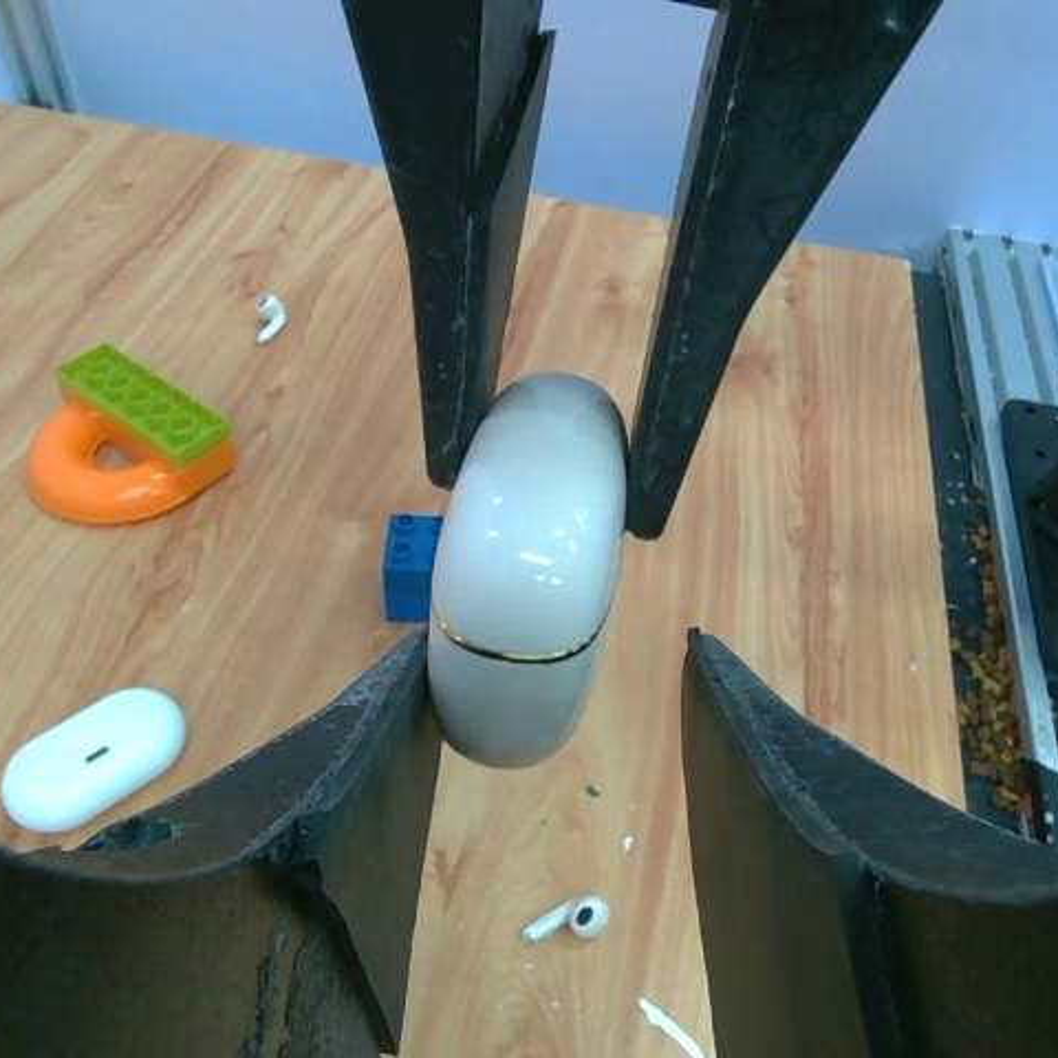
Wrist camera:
- Teleop here, how wide is the plain white oval pebble @ (111, 748) so I can set the jaws?
A) 3.7 cm B) 10.0 cm C) 6.1 cm D) 16.5 cm
- A
- Looking at this photo, what's the depth of the green brick @ (111, 384)?
A) 87.4 cm B) 26.2 cm C) 14.3 cm D) 47.8 cm
- D
